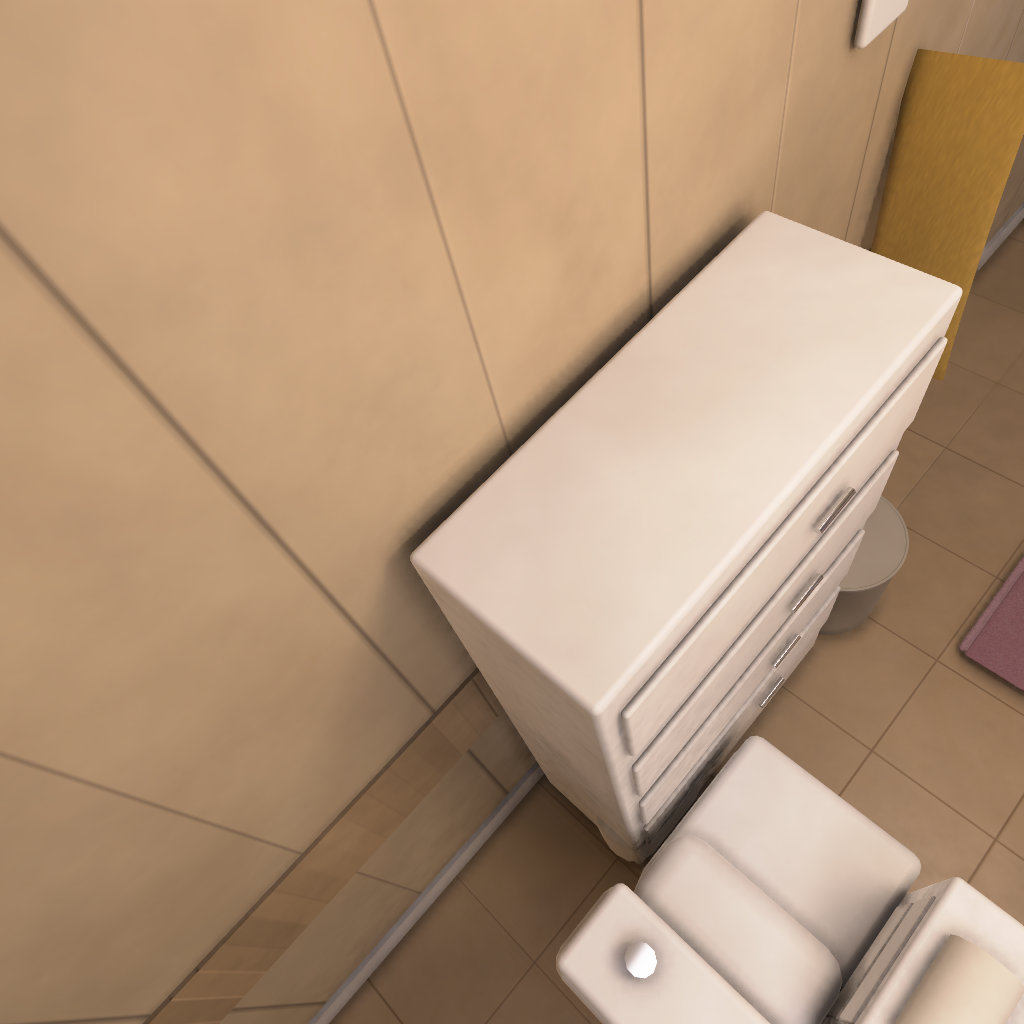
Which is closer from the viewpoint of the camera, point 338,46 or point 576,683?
point 338,46

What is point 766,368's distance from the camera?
96.6 centimetres

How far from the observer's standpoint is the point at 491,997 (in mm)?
1748

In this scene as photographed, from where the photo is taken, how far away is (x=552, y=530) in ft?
2.96

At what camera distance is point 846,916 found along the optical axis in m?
1.33

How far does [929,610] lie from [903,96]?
126.6 cm

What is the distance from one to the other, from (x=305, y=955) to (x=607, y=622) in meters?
1.09

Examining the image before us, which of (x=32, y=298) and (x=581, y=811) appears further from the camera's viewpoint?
(x=581, y=811)

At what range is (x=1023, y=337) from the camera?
7.888ft

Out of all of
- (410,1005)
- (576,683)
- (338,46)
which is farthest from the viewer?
(410,1005)

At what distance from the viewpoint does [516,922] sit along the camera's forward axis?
71.54 inches

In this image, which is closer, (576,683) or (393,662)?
(576,683)

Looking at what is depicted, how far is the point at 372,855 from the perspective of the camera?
1447mm

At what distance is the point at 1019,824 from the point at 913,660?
16.39 inches

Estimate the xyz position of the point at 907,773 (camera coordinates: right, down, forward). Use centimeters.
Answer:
(94.5, 62.5, 183.2)

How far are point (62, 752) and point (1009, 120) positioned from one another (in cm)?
159.8

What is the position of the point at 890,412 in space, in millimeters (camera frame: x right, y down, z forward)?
(489, -128, 990)

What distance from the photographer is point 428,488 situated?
93.4 cm

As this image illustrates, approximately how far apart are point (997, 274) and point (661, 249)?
2.12 m

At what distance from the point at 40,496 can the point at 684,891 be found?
1.18 meters

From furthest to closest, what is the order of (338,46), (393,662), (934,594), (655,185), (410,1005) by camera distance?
(934,594) → (410,1005) → (393,662) → (655,185) → (338,46)

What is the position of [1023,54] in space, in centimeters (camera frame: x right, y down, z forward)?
(114.6, -102.5, 171.9)

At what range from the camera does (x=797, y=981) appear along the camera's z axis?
3.974 ft
